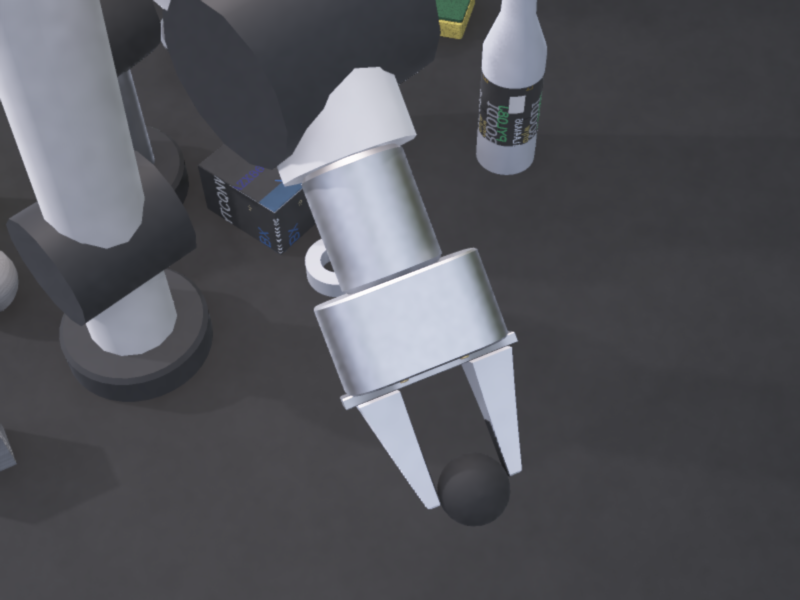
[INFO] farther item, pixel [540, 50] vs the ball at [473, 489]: pixel [540, 50]
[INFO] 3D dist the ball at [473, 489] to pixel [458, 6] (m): 0.776
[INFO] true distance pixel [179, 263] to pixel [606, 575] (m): 0.487
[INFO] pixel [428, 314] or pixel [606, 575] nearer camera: pixel [428, 314]
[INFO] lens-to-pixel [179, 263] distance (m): 1.016
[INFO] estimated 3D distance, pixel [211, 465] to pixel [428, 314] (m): 0.402
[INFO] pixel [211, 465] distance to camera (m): 0.883
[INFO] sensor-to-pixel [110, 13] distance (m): 0.884
